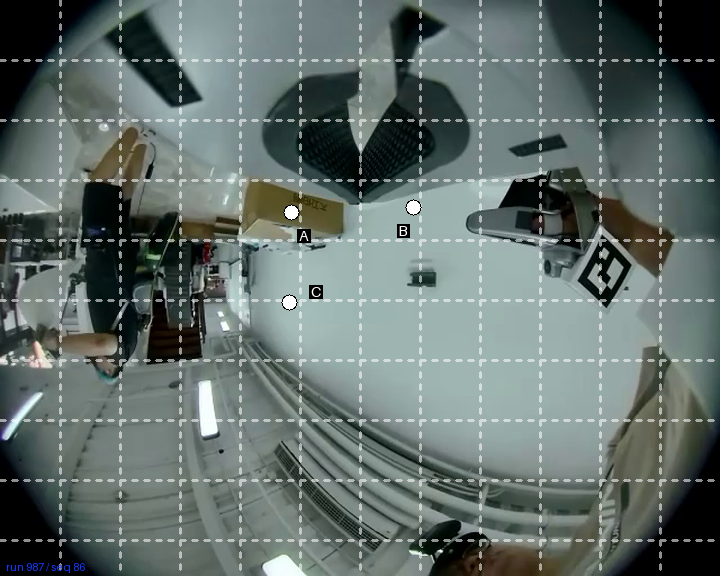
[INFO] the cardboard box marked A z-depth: 4.0 feet.
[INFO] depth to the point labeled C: 7.8 feet.
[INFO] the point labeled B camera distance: 3.8 feet.
